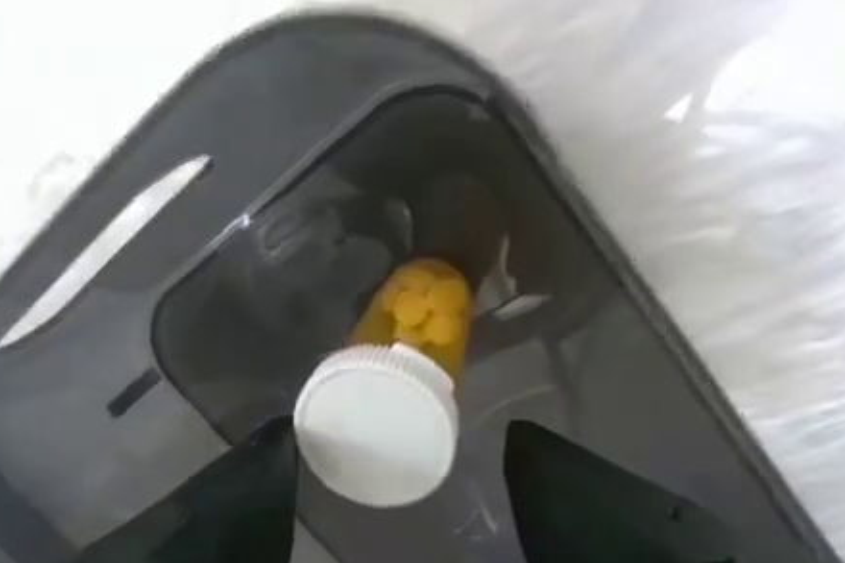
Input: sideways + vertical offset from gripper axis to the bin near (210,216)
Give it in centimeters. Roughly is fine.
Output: left by 5 cm, up by 3 cm
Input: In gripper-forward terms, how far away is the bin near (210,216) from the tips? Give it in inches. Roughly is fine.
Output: around 3 in
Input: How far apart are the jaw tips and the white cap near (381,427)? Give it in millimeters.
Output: around 10 mm
